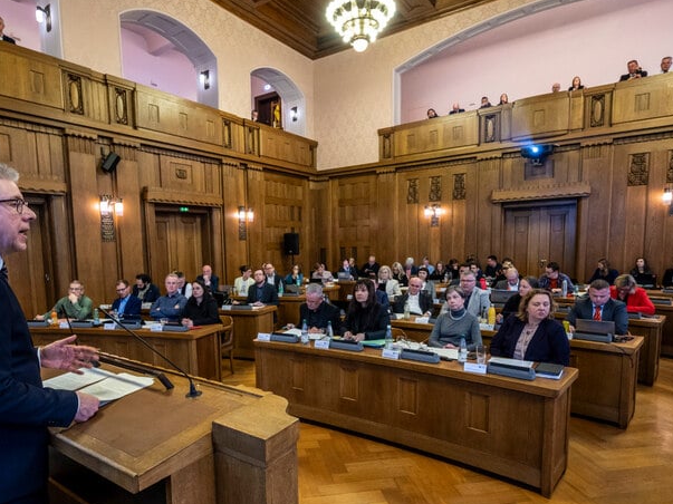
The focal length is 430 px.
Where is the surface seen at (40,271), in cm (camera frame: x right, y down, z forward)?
(-472, 32, 635)

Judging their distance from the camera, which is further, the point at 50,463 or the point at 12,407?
the point at 50,463

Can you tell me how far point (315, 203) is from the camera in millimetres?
12703

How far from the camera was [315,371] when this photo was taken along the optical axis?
156 inches

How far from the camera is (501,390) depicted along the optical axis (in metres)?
3.09

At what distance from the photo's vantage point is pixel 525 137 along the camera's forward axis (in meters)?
10.0

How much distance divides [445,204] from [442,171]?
841mm

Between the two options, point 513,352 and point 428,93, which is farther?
point 428,93

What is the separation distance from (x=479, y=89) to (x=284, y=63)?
5.14 metres

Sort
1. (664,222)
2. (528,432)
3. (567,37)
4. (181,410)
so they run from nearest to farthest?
(181,410), (528,432), (664,222), (567,37)

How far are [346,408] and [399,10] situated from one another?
9.88 m

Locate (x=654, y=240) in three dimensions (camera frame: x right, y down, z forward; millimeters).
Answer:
(6265, -178, 9148)

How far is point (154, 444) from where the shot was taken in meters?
1.12

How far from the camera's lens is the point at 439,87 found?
12.4 metres

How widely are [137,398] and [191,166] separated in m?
8.05

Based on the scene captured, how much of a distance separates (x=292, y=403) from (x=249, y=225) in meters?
6.68

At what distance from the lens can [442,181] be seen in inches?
436

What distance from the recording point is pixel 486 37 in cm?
1159

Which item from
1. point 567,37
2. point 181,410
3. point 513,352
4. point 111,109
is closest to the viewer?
point 181,410

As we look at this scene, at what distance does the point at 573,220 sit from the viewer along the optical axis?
9.89 m

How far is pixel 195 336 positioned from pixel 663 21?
11.5 metres

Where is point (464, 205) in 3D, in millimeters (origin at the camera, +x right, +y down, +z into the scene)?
(3032, -1067, 10740)

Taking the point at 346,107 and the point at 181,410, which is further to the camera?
the point at 346,107
